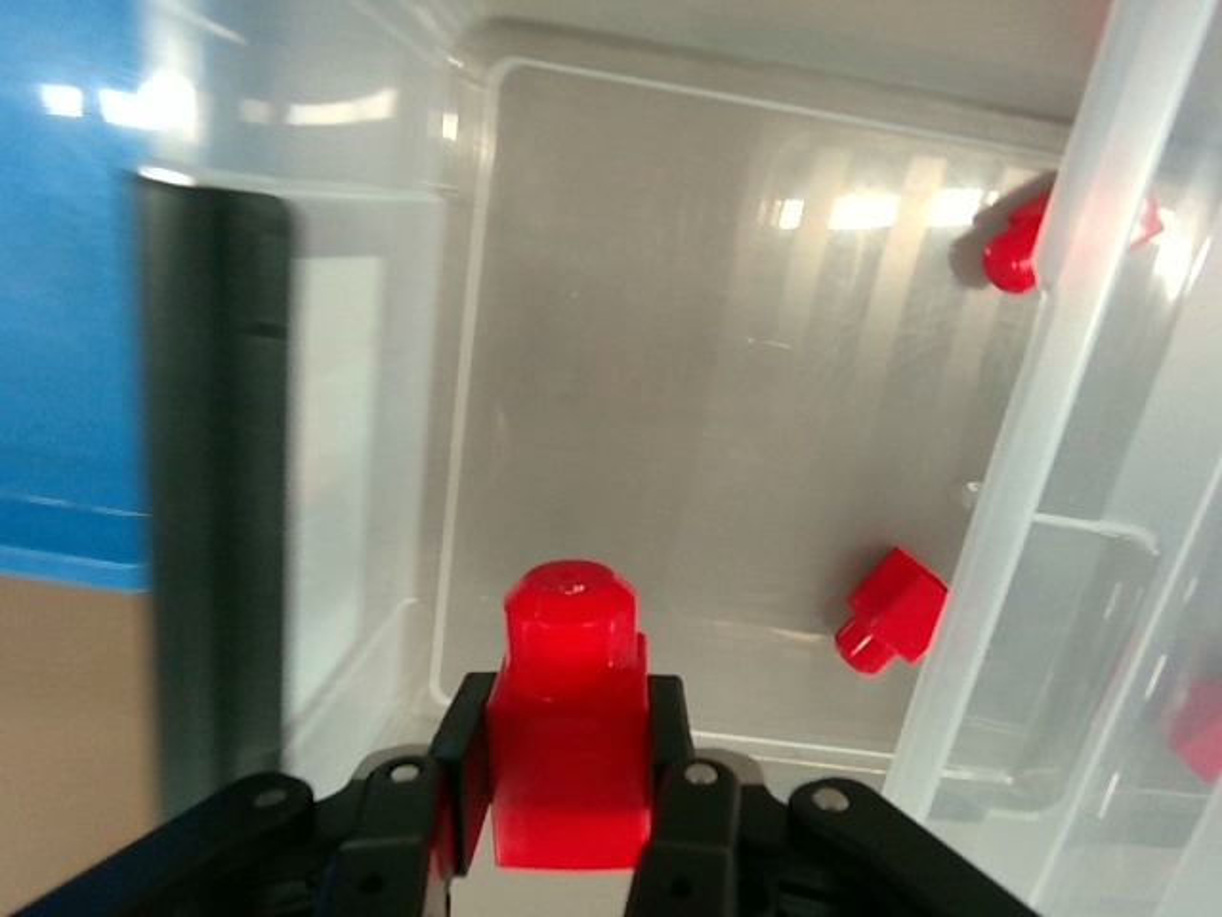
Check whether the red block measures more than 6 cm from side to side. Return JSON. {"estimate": false}
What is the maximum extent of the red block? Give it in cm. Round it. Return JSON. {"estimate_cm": 6}
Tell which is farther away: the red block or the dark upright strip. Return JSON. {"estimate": "dark upright strip"}
